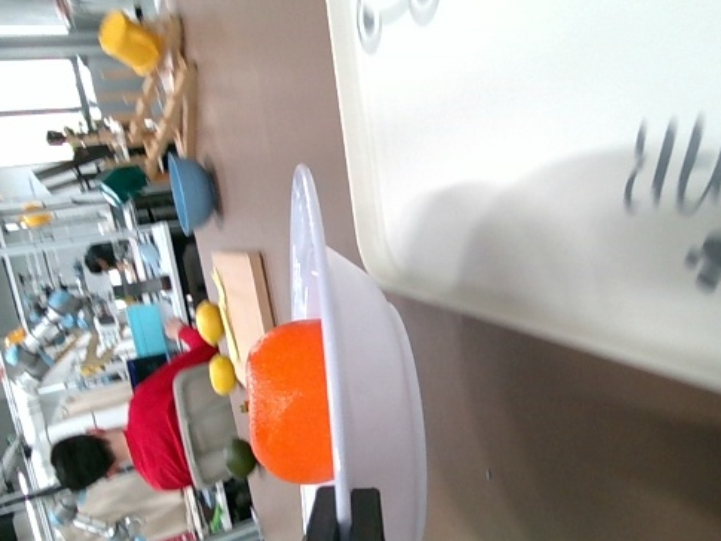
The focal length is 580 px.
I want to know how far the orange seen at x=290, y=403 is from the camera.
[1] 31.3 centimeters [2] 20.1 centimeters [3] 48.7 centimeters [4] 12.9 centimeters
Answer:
[2] 20.1 centimeters
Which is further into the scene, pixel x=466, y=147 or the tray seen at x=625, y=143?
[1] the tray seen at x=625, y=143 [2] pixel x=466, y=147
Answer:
[2] pixel x=466, y=147
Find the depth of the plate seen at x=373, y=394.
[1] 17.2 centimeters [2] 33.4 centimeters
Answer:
[1] 17.2 centimeters
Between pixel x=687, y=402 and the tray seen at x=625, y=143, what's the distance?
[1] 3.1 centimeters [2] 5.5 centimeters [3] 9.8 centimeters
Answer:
[3] 9.8 centimeters
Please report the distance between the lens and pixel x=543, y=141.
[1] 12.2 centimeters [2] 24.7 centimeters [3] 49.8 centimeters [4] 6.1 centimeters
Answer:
[2] 24.7 centimeters
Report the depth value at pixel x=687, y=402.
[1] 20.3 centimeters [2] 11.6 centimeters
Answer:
[1] 20.3 centimeters
